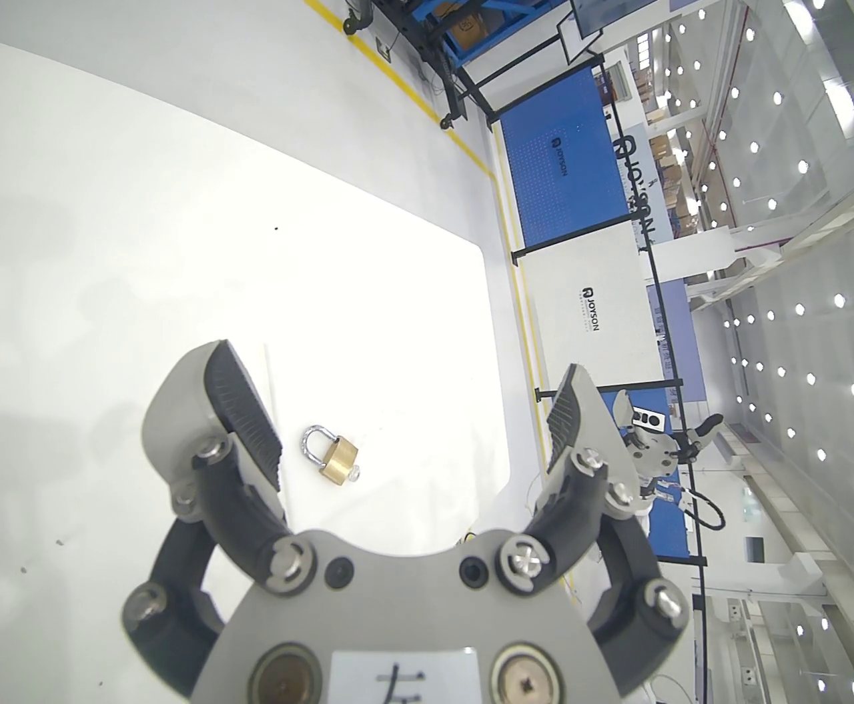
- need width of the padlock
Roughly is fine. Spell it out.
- Four centimetres
